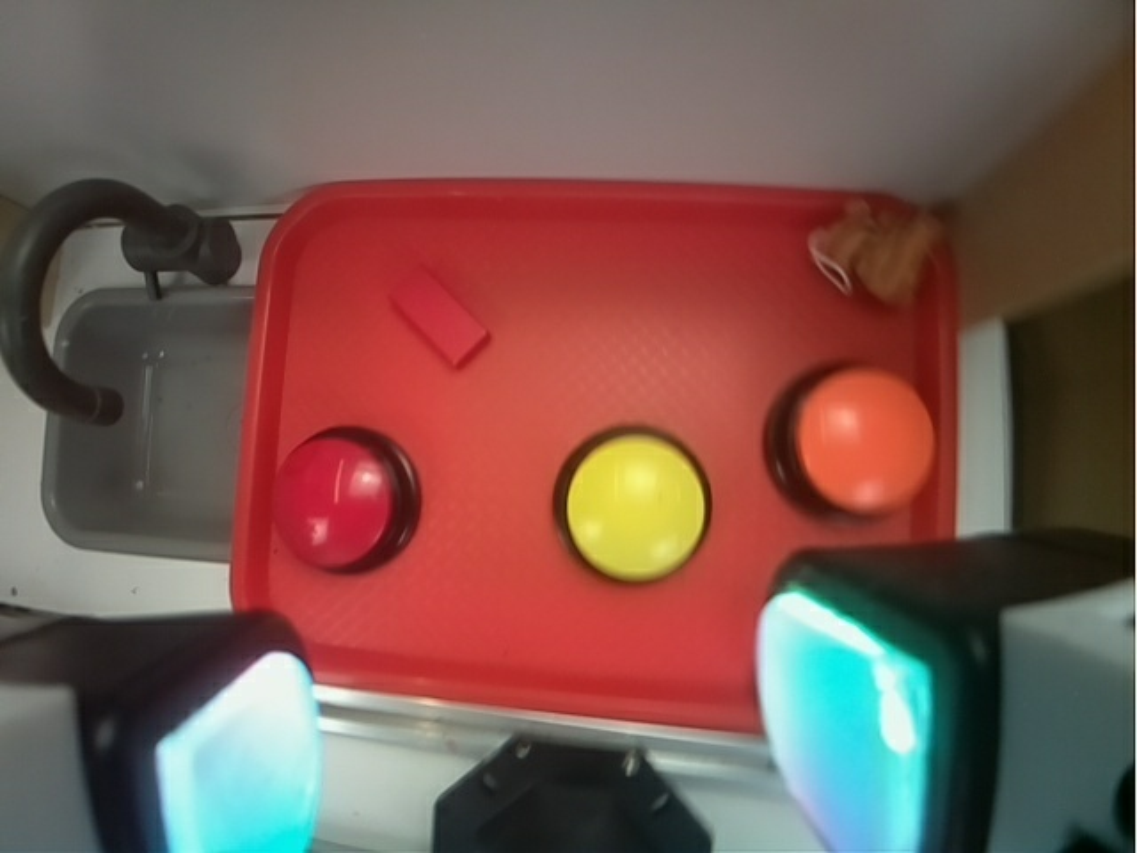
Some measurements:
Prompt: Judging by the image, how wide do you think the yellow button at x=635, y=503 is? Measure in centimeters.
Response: 8.1 cm

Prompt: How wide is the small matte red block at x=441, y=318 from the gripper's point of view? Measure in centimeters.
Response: 2.9 cm

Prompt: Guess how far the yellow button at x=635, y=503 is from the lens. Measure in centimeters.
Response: 30.3 cm

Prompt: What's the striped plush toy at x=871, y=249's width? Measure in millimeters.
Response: 64 mm

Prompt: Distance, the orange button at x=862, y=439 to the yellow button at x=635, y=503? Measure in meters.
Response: 0.120 m

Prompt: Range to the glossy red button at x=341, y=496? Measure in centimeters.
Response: 31.6 cm

